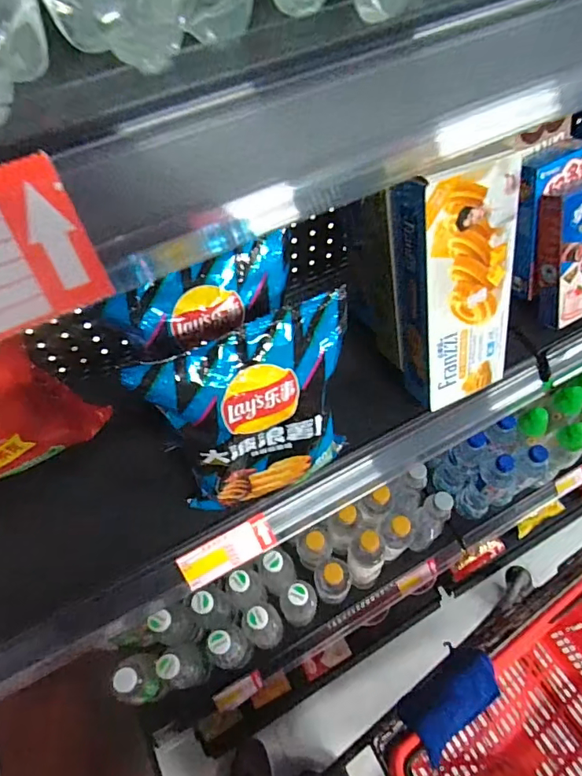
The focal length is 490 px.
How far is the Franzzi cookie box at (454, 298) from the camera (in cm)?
46.0
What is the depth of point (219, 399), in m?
0.37
